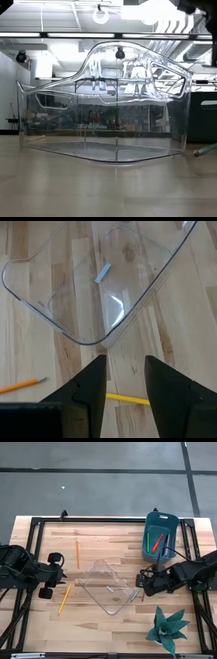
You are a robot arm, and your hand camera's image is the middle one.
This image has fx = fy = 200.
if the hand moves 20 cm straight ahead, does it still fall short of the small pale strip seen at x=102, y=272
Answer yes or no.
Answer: Yes
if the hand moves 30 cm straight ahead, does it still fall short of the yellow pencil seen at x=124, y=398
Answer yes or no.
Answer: No
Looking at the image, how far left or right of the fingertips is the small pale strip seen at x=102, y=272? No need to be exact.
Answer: Left by 1 in
